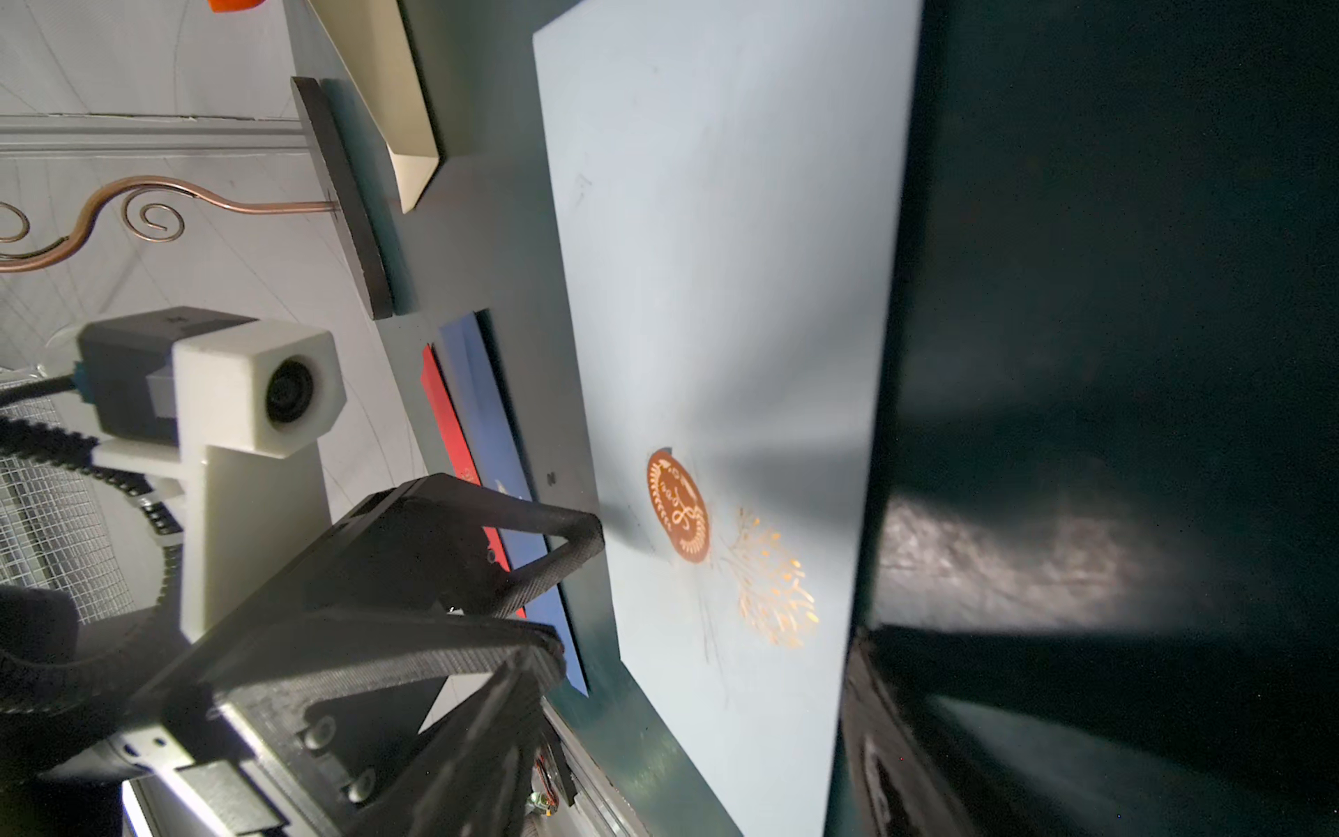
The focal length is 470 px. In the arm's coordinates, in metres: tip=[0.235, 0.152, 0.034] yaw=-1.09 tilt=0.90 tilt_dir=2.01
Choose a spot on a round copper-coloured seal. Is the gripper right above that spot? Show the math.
Round copper-coloured seal: pixel (681, 507)
Where the gripper would land: (779, 607)
Error right in the picture ~ -0.037 m
Error up in the picture ~ 0.006 m
Picture right, in the arm's axes = (cos(yaw), sin(yaw)) = (cos(-1.09), sin(-1.09)) = (0.462, -0.887)
Picture up, in the arm's axes = (-sin(yaw), cos(yaw)) = (0.887, 0.462)
Move = error right * picture right + error up * picture up = -0.037 * (0.462, -0.887) + 0.006 * (0.887, 0.462) = (-0.012, 0.036) m
Goal = tip + move = (0.235, 0.152) + (-0.012, 0.036) = (0.223, 0.188) m
Length of the move = sqrt((-0.012)**2 + 0.036**2) = 0.038 m
Lined up (within 0.02 m)? 0.038 >= 0.02, so no
